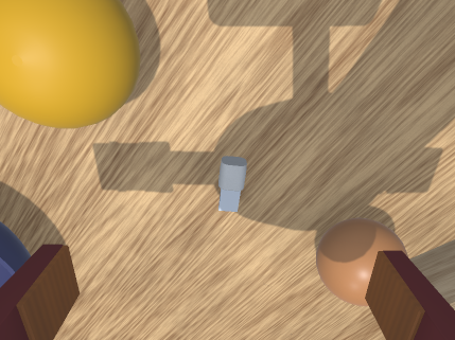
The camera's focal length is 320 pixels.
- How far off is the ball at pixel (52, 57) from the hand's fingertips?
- Estimated at 9.6 centimetres.
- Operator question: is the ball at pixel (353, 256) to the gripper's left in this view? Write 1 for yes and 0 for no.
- 0
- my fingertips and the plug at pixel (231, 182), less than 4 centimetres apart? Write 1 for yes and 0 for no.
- 0
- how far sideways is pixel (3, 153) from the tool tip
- Estimate: 13.5 centimetres left.
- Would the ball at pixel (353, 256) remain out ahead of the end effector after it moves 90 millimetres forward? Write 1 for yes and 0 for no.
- 0
